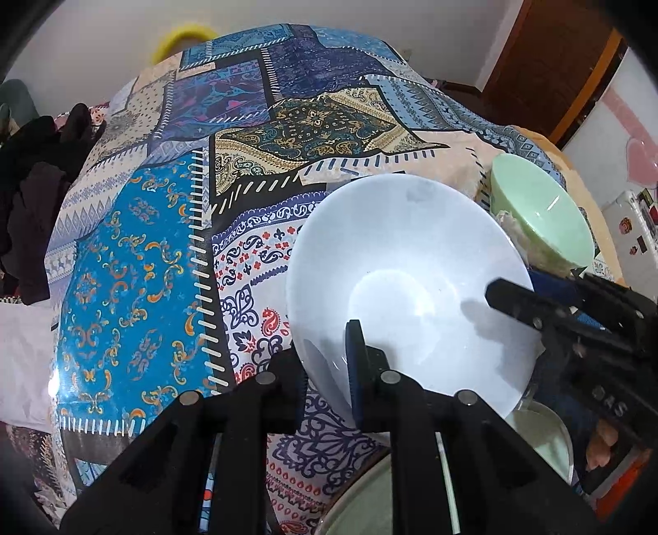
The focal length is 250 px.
Tell me the distance from the camera to the surface at [198, 357]. Measure in cm. Roughly is fine. Just the number.

14

I need to know if the surface at [343, 308] is closer than 8 cm to the camera. Answer yes or no.

no

Camera-wise, the surface at [415, 261] or the surface at [312, 288], which is closer?

surface at [312, 288]

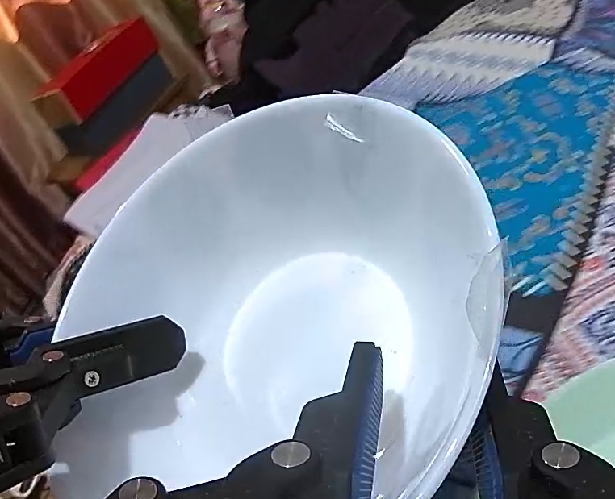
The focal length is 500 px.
Tell me the distance from the camera to the surface at [598, 343]. Measure in cm. Roughly is fine. Just the number.

21

I need to know if the surface at [394, 322] is closer than 6 cm to the camera. Answer yes or no.

no

Camera-wise, the surface at [452, 216] or the surface at [428, 97], which is closer?

surface at [452, 216]

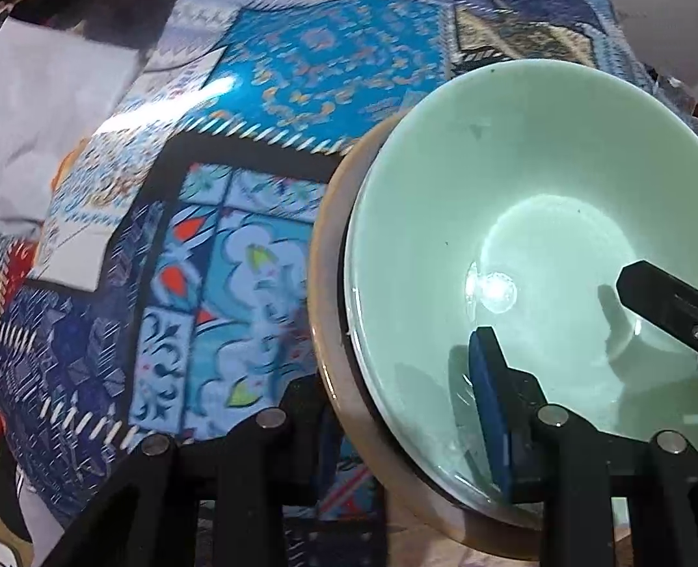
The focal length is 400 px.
Tell me the distance from the camera to the surface at [512, 474]. Measure in cm. Roughly is fine. Just the number.

7

I need to know if the surface at [143, 258] is closer than 8 cm to the camera. Answer yes or no.

no

Camera-wise, the surface at [476, 171] or the surface at [461, 520], which is closer?

surface at [461, 520]

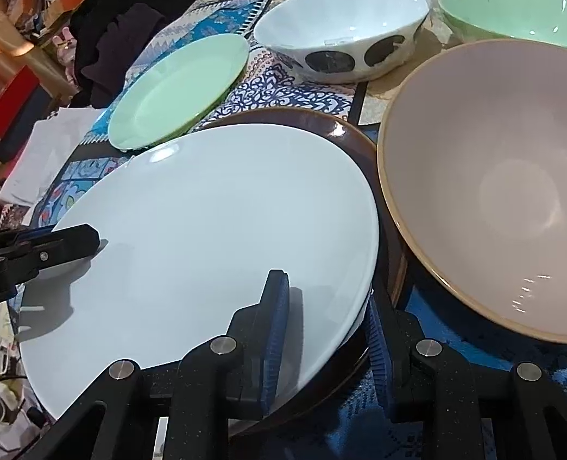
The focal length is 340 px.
Tell me the distance from the camera to the surface at [492, 111]. Measure in cm. Roughly is fine. Just the number.

14

I need to know if the surface at [135, 297] is closer than 6.6 cm to the camera. Answer yes or no.

no

Camera-wise, the surface at [530, 189] or the surface at [68, 154], which is closer?

surface at [530, 189]

